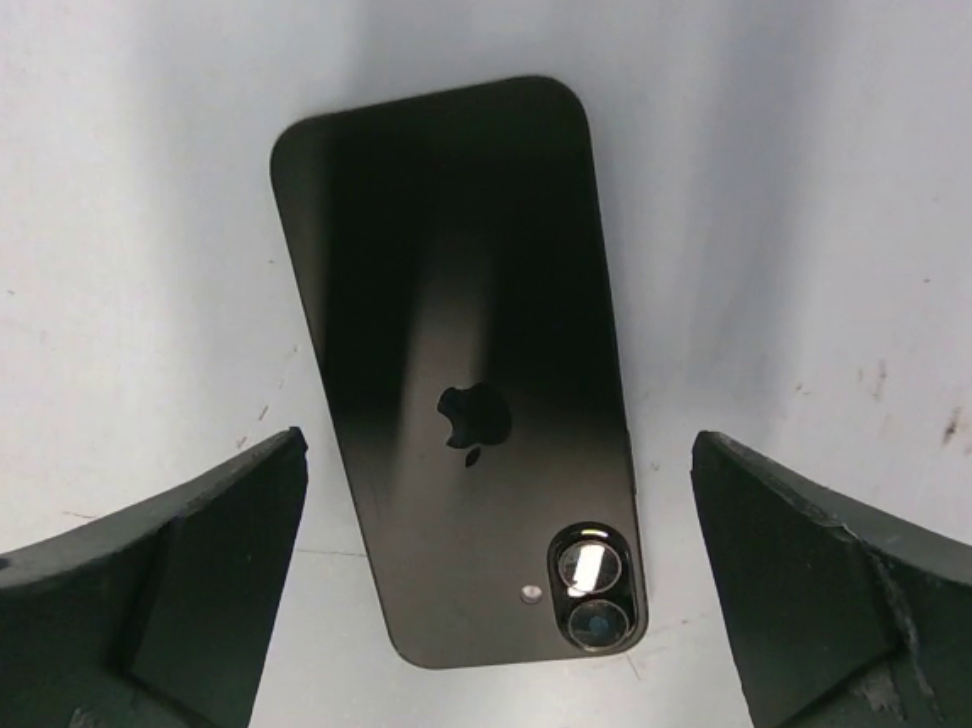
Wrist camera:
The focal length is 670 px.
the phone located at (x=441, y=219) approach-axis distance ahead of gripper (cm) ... 4
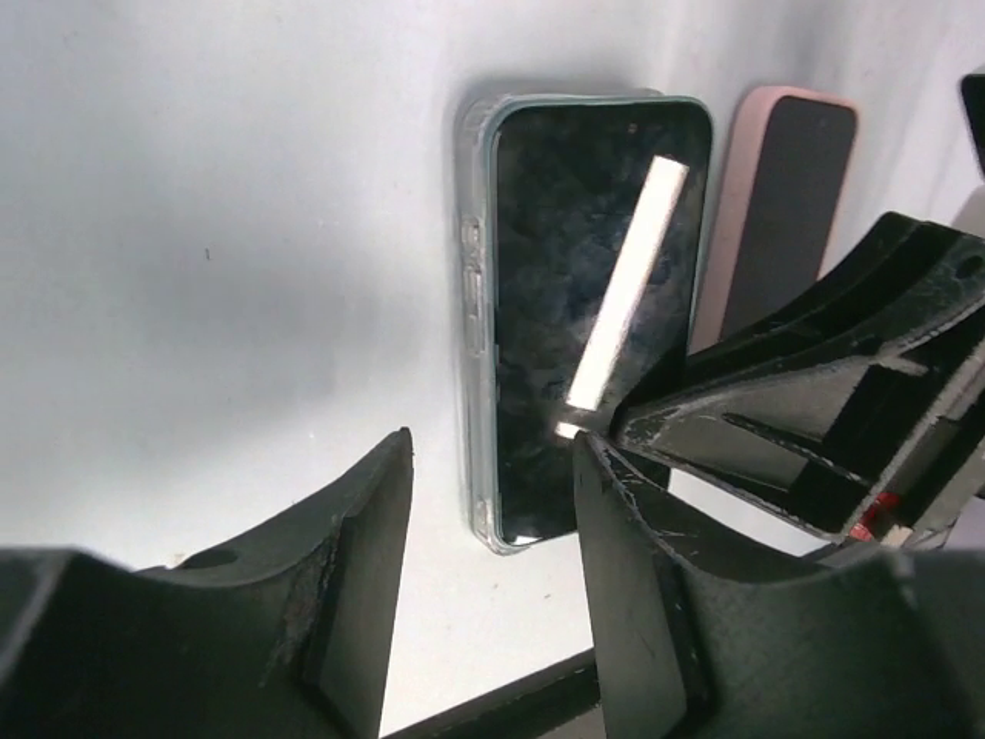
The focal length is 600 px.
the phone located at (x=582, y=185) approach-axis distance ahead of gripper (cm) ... 7
